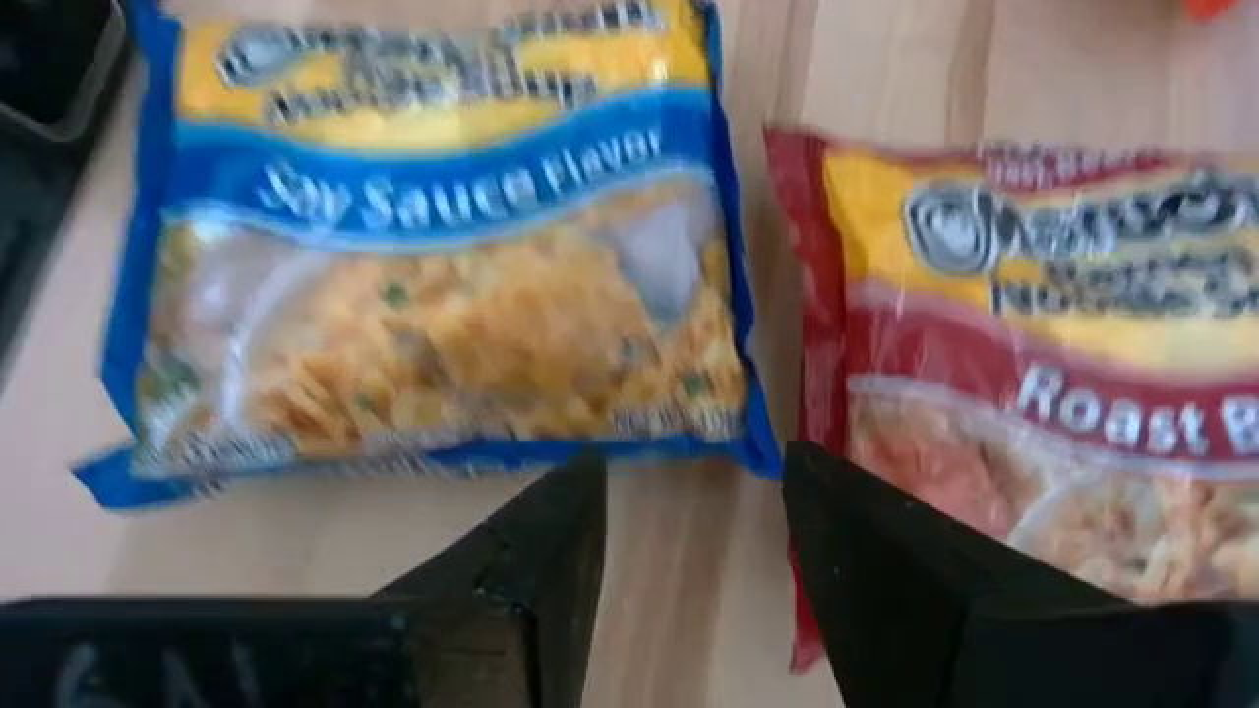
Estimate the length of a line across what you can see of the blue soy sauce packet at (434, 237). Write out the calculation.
Physical span ≈ 12.4 cm
Endpoints: (125, 252), (738, 223)
Apparent span = √((738 − 125)² + (252 − 223)²) = 614 px
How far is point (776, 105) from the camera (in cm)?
16.5
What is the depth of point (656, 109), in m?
0.126
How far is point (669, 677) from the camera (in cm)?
13.8
